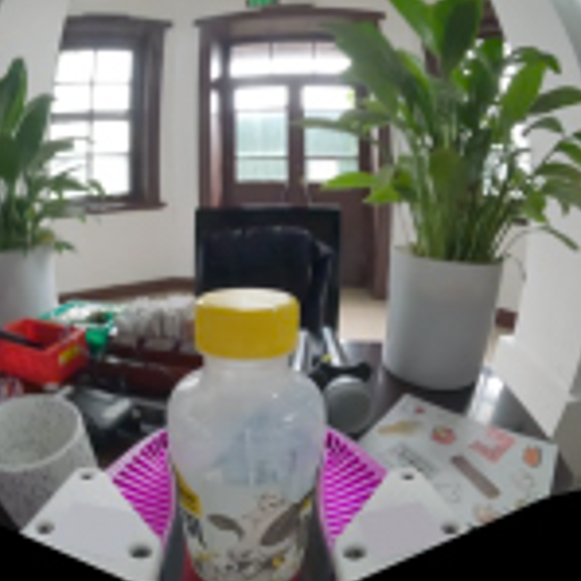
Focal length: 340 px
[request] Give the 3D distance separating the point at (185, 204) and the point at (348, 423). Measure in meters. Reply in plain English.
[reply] The real-world distance between the point at (185, 204) and the point at (348, 423) is approximately 3.313 meters.
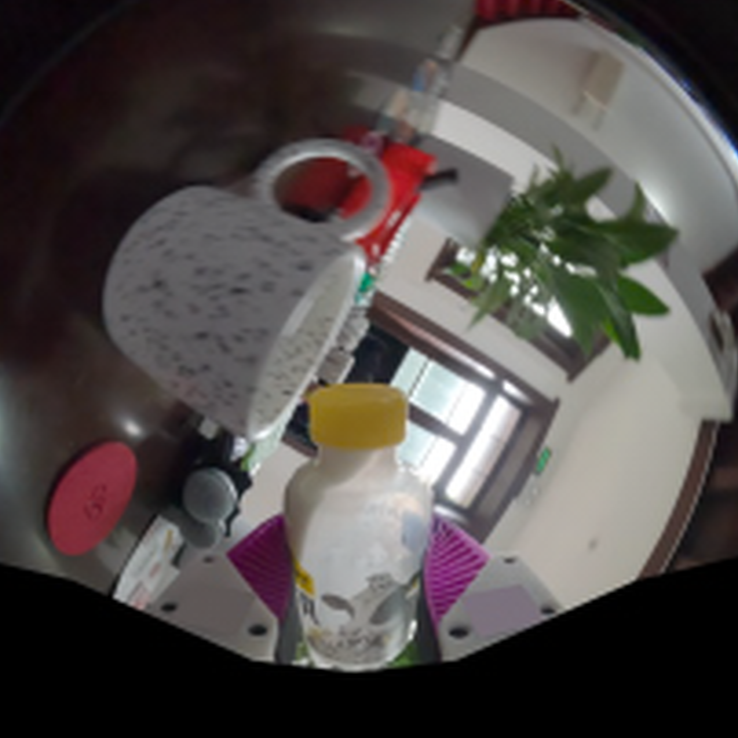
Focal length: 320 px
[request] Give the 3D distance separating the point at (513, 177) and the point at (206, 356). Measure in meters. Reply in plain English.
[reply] The real-world distance between the point at (513, 177) and the point at (206, 356) is approximately 0.530 meters.
